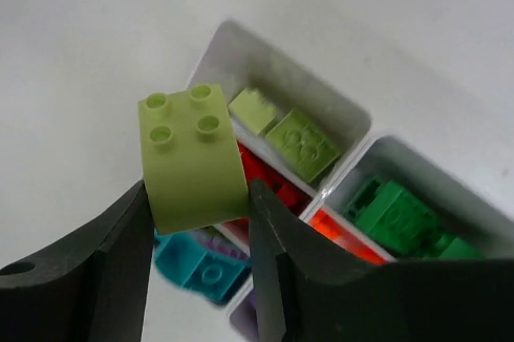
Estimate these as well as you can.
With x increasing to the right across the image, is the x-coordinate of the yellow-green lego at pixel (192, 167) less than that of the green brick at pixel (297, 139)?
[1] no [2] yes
2

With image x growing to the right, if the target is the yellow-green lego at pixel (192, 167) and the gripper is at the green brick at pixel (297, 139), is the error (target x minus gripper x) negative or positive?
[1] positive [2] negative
2

